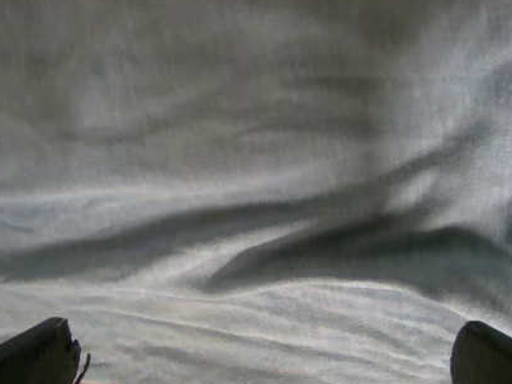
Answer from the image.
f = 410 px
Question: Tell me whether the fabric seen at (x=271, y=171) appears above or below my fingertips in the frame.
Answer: above

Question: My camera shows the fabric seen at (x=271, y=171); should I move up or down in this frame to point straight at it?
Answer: up

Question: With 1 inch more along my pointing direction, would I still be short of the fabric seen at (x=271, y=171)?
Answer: yes

